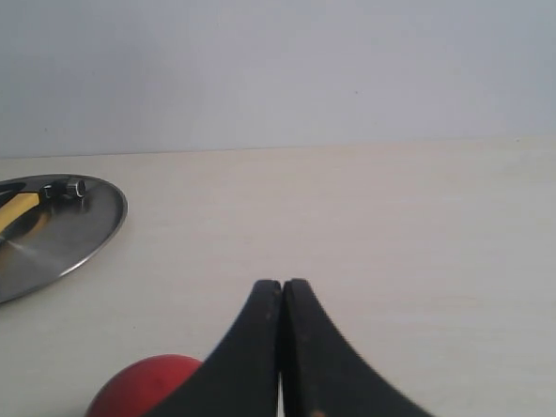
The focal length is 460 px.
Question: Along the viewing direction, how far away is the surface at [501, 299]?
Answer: 39.9 centimeters

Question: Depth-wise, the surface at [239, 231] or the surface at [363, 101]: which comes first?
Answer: the surface at [239, 231]

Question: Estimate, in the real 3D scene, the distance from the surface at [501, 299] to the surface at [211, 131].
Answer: 44.1 centimeters

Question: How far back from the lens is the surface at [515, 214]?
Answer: 50.7 centimeters

